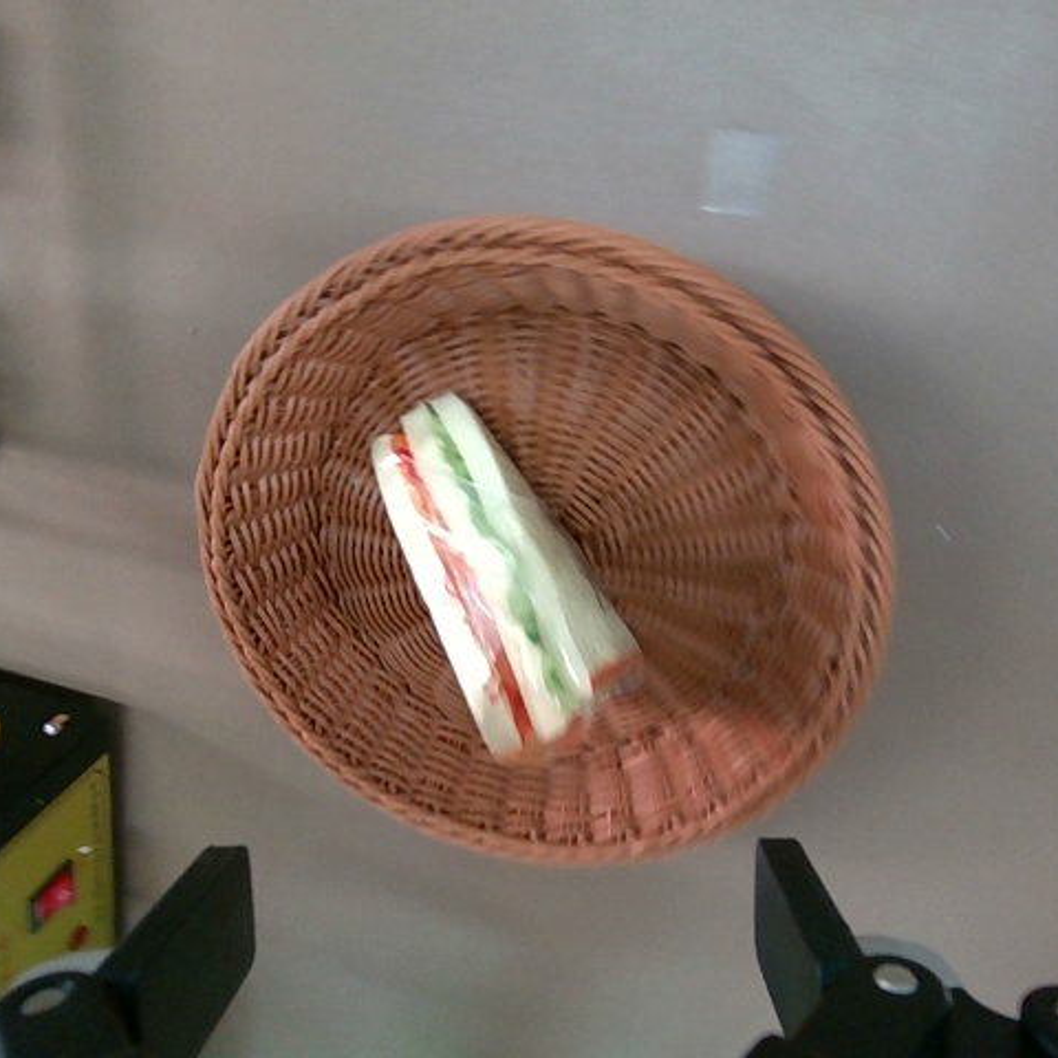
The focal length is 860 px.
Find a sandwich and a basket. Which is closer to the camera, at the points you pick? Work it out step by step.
Sandwich: pixel (538, 649), depth ≈ 30.5 cm
Basket: pixel (671, 419), depth ≈ 36.5 cm
Depths: 30.5 < 36.5
Answer: sandwich
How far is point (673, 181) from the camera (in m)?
0.343
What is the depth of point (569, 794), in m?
0.425
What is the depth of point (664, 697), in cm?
41.8
